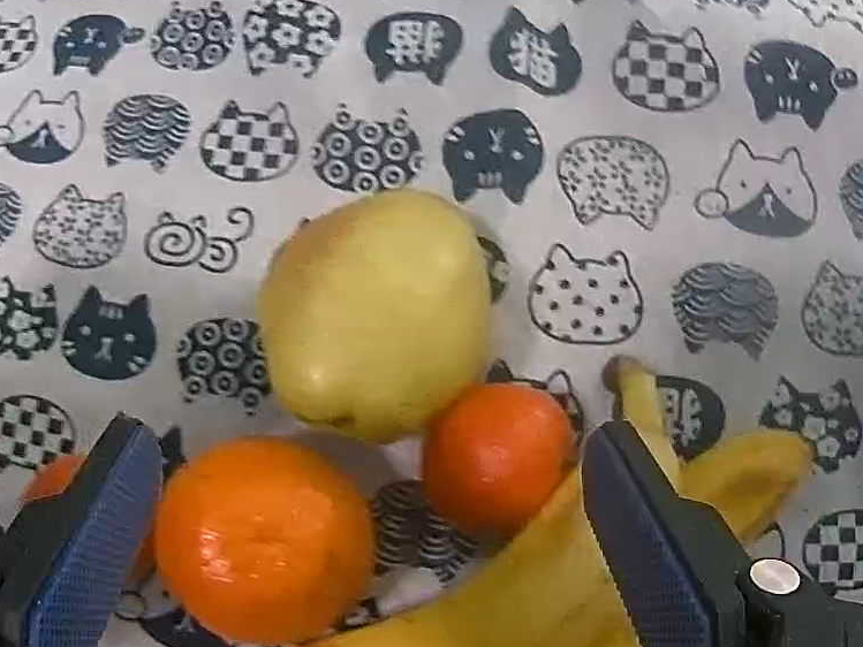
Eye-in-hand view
The real width of the pear seen at 373,304 is roughly 3 in.
Measured in 3D, the distance from the pear seen at 373,304 to the smaller tangerine seen at 494,455 is 2 in.
